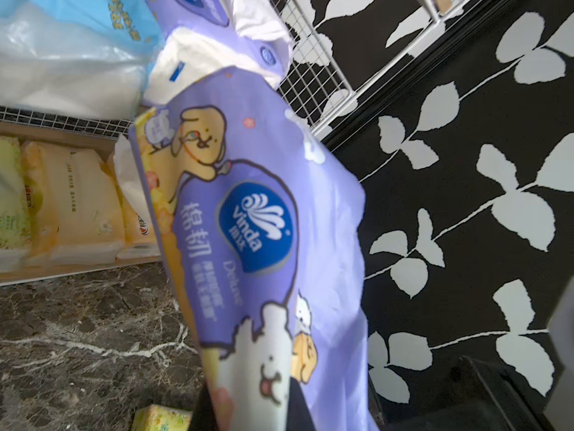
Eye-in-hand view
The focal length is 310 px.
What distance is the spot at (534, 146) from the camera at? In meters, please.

about 0.594 meters

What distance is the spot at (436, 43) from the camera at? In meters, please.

about 0.694 meters

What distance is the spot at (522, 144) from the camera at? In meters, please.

about 0.604 meters

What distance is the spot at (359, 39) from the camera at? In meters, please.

about 0.617 meters

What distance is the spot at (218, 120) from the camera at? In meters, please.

about 0.096 meters

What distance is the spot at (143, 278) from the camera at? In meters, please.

about 0.404 meters

